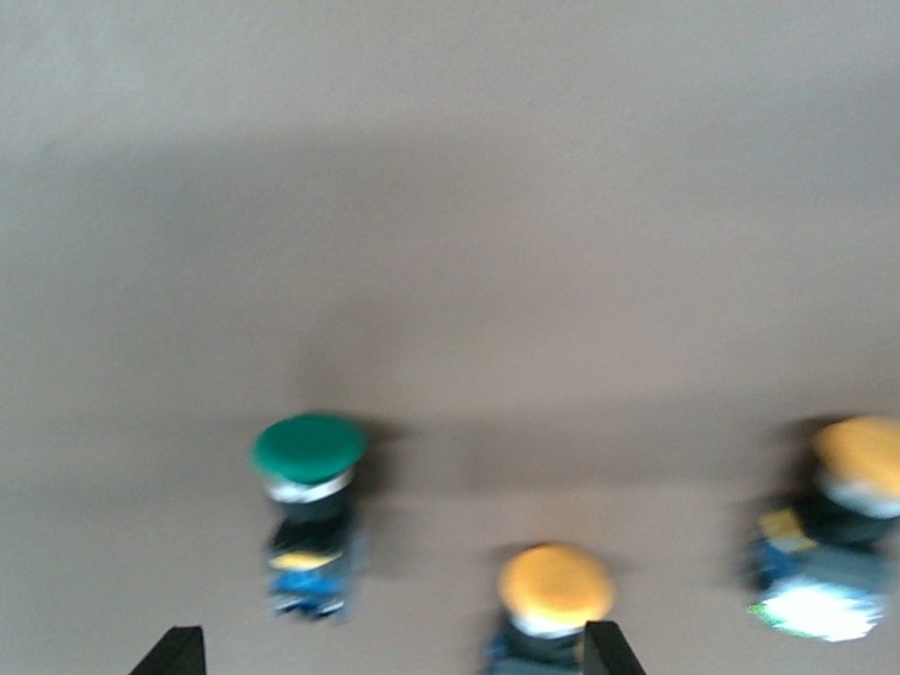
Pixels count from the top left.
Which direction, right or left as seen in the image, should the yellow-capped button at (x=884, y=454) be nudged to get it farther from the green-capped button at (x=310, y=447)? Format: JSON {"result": "right"}
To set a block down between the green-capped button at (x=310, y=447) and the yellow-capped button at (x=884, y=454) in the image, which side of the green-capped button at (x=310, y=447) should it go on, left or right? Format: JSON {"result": "right"}
